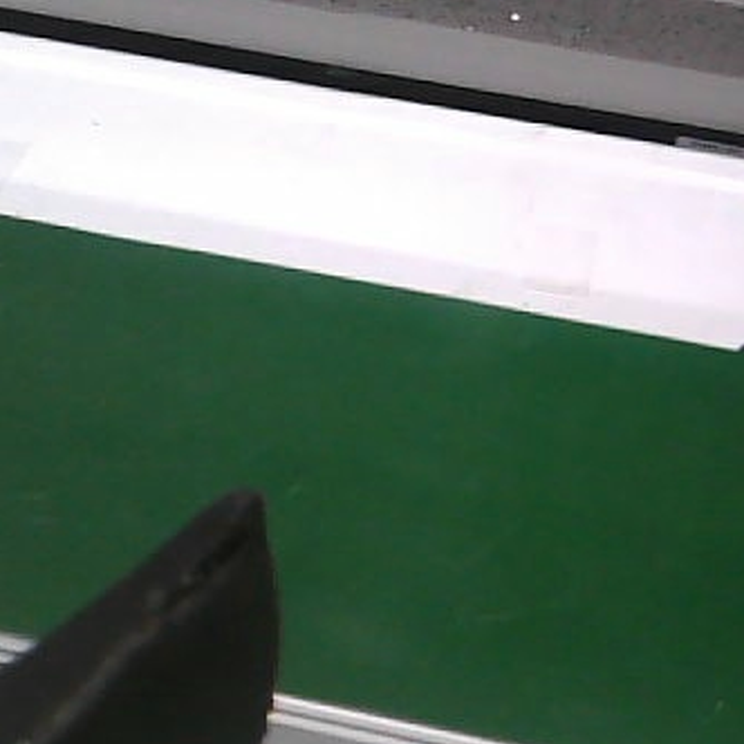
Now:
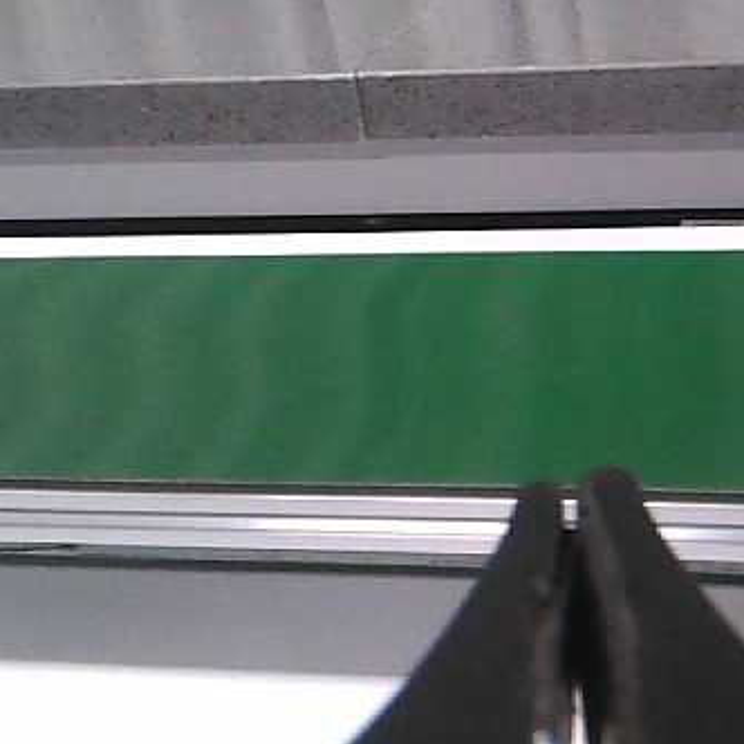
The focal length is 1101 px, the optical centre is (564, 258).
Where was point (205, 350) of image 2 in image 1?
[127, 426]
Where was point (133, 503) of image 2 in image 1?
hidden
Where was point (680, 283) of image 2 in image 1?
[650, 397]
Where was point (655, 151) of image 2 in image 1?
[661, 68]
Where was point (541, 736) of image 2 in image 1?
on the gripper
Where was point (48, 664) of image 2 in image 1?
out of view
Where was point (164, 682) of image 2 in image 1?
out of view
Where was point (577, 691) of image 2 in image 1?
on the gripper
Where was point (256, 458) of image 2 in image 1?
hidden
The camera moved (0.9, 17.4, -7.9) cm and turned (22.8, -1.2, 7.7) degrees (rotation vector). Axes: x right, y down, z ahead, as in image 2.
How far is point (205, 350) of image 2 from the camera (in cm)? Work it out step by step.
Match in image 1: (127, 426)
Lens distortion: small
Without the rotation = (127, 426) rotated by (-22.8, 1.2, -7.7) degrees = (145, 997)
Shift in y = 997 - 350 = 647 px
Pixels from centre = 997 - 258 = 739 px
Depth = (focal length * move down - pixels from centre * move ahead) / shift = (1101 * 17.4 - 739 * (-7.9)) / 647 = (19157.4 - (-5838.1)) / 647 = 24995.5 / 647 = 38.6 cm
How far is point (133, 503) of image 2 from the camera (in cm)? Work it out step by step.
Match in image 1: hidden, so can't triangulate
Depth by eye ≈ 32.1 cm
